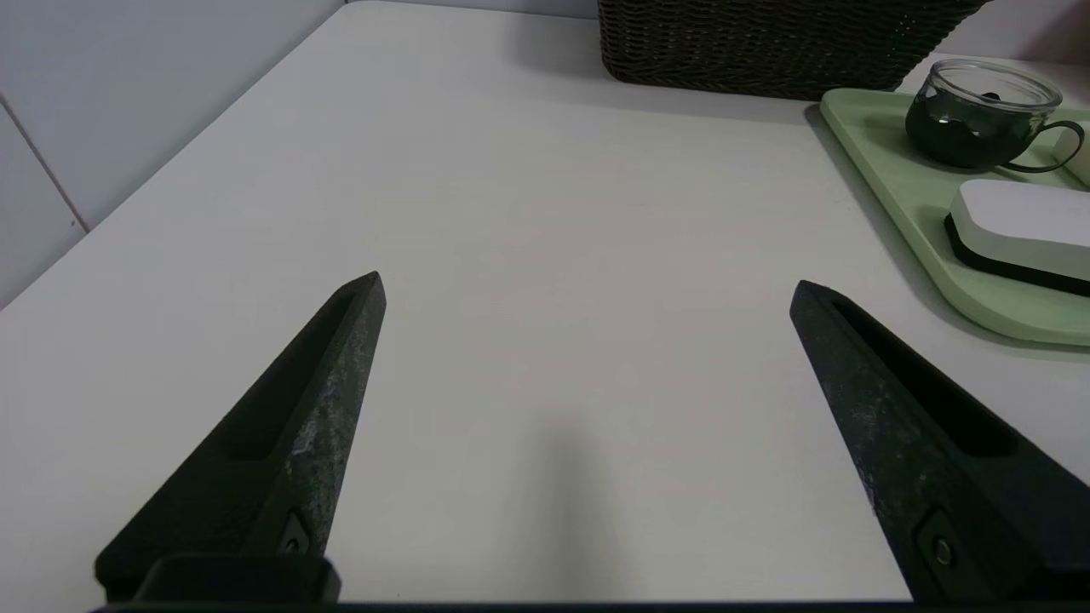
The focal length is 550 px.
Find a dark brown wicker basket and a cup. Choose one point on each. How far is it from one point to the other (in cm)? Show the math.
Dark brown wicker basket: pixel (762, 48), depth ≈ 40.7 cm
Cup: pixel (982, 107), depth ≈ 33.8 cm
Difference across the image ≈ 13.0 cm
Depth difference = 40.7 − 33.8 = 6.9 cm
Total distance = √(difference across the image² + depth difference²) = √(13.0² + 6.9²) = 14.7 cm
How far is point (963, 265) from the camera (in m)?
0.29
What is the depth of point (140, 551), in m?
0.06
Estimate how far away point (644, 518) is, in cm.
18.3
